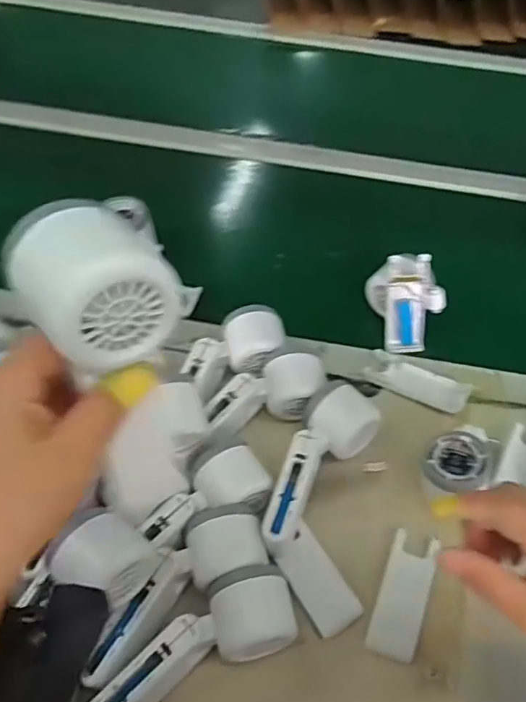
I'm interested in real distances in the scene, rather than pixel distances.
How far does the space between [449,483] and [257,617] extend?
0.183m

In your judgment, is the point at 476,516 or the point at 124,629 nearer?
the point at 476,516

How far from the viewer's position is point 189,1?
1.635m

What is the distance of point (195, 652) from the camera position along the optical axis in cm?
38.4

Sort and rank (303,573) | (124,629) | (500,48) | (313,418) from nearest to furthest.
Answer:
(124,629), (303,573), (313,418), (500,48)

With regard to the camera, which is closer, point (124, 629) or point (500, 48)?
point (124, 629)

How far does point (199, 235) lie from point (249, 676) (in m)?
1.409

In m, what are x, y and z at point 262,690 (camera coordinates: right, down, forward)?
(0.000, 0.253, 0.383)

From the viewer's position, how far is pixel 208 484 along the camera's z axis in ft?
1.511

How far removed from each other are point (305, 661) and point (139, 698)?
4.67 inches

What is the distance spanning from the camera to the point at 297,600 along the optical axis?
1.372ft

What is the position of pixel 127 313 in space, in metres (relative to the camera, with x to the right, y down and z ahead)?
(-0.056, -0.014, 0.247)

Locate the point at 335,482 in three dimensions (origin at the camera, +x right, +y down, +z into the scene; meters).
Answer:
(0.068, 0.123, 0.489)

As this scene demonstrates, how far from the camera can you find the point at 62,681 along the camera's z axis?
26.3cm

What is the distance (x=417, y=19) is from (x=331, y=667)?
101.5 cm

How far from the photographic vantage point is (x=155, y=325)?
0.260 meters

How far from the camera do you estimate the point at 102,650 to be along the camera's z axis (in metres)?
0.381

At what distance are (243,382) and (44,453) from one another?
0.909 feet

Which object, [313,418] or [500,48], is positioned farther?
[500,48]

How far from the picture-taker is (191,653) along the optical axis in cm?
38.3

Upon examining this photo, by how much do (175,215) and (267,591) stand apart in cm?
139.5

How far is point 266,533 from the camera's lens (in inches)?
16.47

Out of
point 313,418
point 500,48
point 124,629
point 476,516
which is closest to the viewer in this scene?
point 476,516
